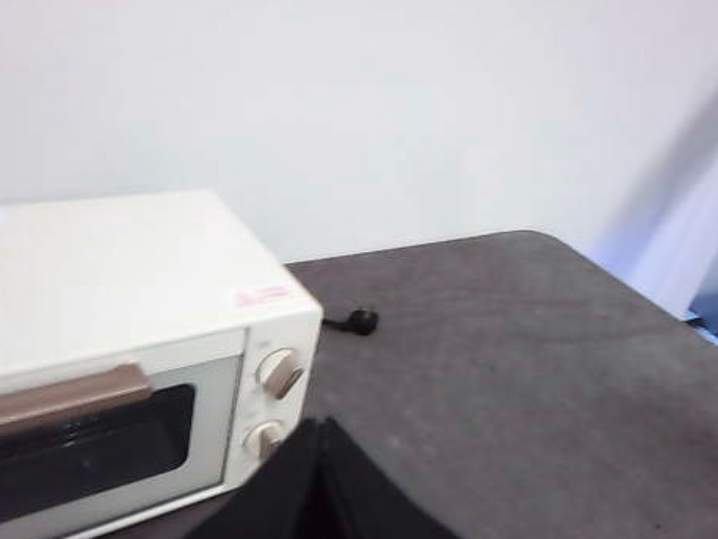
How far away from the viewer does the oven located at x=41, y=390 sit, in millimeters? Roughly is fine. Return JSON. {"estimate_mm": 416}
Compared with pixel x=113, y=425, is pixel x=323, y=209 farther from the camera? Return JSON. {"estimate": true}
Give the 3D distance separating pixel x=141, y=229 and the oven located at x=41, y=390. Measure in millimeters. Roughly is fine. Return JSON. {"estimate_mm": 190}
Estimate the camera's range to pixel x=141, y=229. Measure in millimeters. Roughly is fine. Return JSON. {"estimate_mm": 573}
